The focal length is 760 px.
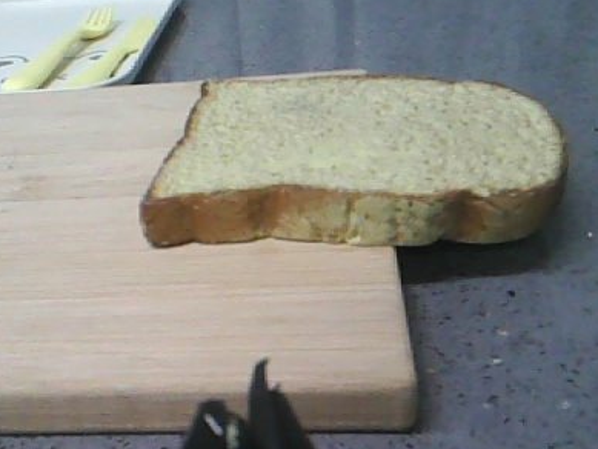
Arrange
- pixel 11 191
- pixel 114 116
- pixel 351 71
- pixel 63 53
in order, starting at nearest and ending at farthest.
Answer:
1. pixel 11 191
2. pixel 114 116
3. pixel 351 71
4. pixel 63 53

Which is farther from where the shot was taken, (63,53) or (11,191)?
(63,53)

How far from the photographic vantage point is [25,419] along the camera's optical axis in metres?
0.20

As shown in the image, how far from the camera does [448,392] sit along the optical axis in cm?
21.1

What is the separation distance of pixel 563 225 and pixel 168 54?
0.31 metres

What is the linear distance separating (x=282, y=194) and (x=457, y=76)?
8.46 inches

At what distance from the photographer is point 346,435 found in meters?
0.20

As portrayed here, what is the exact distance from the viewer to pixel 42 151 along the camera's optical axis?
13.17 inches

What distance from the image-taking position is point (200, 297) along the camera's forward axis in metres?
0.23

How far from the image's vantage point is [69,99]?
390 millimetres

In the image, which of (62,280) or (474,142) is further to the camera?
(474,142)

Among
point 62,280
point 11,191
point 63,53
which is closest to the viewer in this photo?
point 62,280

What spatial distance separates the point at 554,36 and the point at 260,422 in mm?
433

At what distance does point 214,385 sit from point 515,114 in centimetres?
17.0

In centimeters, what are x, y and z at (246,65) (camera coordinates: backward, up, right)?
(-47.8, 10.0, -3.3)

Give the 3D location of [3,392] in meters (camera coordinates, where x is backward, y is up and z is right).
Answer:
(-0.197, -0.045, -0.079)

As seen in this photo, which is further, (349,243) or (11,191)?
(11,191)

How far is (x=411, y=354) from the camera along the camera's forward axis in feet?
0.67

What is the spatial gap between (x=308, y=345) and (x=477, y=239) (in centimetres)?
7.7

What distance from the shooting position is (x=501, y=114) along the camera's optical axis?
30.1 cm

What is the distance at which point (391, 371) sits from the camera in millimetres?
197

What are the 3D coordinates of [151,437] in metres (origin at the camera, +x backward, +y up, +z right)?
(-0.200, -0.057, -0.040)

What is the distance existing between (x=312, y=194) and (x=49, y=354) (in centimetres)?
9.7
